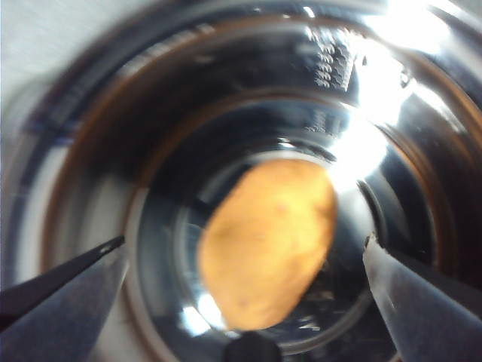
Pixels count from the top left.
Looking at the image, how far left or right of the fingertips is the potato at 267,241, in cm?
right: 0.9cm
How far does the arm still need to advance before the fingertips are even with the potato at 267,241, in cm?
1.7cm
